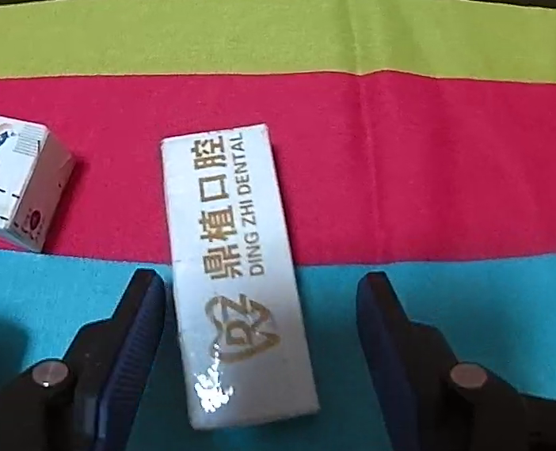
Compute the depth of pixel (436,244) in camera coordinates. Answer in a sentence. The depth is 5.4 in.
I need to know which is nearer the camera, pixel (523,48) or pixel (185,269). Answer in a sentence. That's pixel (185,269).
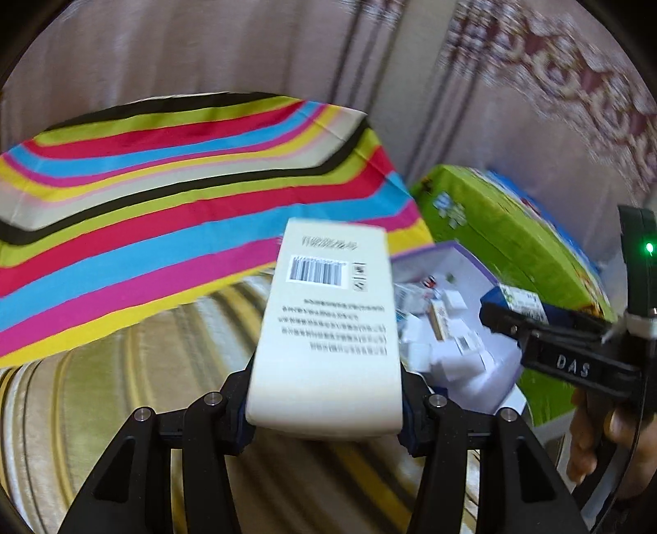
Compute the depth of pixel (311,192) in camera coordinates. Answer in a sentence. The depth is 17.3 in.
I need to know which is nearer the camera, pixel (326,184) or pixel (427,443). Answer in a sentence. That's pixel (427,443).
